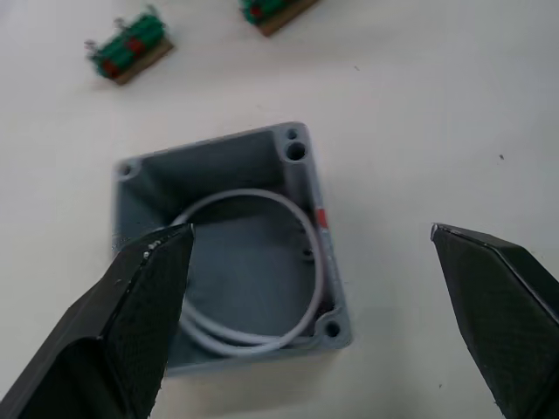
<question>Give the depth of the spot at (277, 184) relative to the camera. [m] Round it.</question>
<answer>It's about 0.16 metres away.</answer>
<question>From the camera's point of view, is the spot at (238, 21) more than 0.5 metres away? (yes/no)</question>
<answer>no</answer>
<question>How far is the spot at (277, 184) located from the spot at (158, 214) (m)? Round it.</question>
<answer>approx 0.05 metres</answer>
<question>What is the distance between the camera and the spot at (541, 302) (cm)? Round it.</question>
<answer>6 centimetres, roughly.</answer>
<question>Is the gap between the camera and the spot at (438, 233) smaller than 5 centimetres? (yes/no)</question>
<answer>no</answer>
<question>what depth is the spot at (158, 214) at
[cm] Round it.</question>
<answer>Roughly 15 centimetres.</answer>
